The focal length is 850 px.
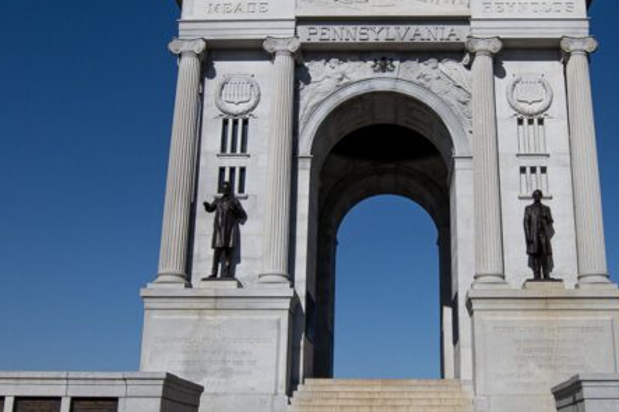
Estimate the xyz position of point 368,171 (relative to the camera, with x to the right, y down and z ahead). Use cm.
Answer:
(235, -141, 3340)

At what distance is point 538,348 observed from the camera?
21938mm

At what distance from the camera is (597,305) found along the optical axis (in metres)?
22.2

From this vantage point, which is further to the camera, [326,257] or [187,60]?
[326,257]

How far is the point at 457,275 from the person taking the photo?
2504cm

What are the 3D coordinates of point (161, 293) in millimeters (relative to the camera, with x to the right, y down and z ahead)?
(-3911, 2304, 23327)

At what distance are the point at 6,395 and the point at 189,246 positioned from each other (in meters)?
9.24

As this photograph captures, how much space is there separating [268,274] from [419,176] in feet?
36.8

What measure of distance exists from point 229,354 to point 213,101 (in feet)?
25.9

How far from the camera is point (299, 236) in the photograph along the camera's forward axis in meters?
25.3

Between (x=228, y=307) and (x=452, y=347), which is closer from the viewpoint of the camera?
(x=228, y=307)

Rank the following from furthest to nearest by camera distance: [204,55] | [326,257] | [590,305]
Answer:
1. [326,257]
2. [204,55]
3. [590,305]

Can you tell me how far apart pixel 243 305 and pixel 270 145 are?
4838 millimetres

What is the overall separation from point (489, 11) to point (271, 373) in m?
12.6

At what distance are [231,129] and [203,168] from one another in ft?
4.89

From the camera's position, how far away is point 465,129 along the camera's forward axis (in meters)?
25.5

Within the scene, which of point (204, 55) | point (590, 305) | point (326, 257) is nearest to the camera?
point (590, 305)

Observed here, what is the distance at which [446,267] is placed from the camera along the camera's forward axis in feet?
101

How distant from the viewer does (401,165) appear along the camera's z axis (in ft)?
108

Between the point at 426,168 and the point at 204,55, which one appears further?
the point at 426,168

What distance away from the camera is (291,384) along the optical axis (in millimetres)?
23117

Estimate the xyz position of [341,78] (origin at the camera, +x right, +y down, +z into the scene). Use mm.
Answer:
(1015, -3985, 26197)

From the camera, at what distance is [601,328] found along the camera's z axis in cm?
2202
